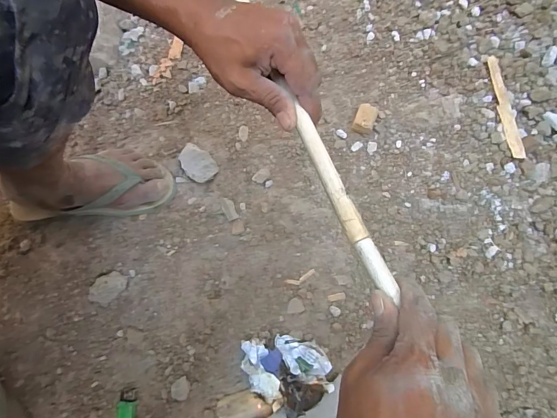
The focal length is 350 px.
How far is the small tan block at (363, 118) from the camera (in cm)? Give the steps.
Edge pixels: (370, 104), (359, 133)
Physical size ≈ 5.6 cm
Size in the image = sqrt((370 - 359)^2 + (133 - 104)^2) = 31 px
Distance from the camera = focal length * physical size / size in the image = 350 * 5.6 / 31 = 63.2 cm
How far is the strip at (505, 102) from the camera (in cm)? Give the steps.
Edge pixels: (489, 56), (519, 159)
Physical size ≈ 19.4 cm
Size in the image = sqrt((519 - 489)^2 + (159 - 56)^2) = 107 px
Distance from the camera = focal length * physical size / size in the image = 350 * 19.4 / 107 = 63.5 cm
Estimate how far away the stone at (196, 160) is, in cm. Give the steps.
Edge pixels: (181, 151), (214, 176)
Physical size ≈ 7.5 cm
Size in the image = sqrt((214 - 181)^2 + (176 - 151)^2) = 41 px
Distance from the camera = focal length * physical size / size in the image = 350 * 7.5 / 41 = 64.0 cm
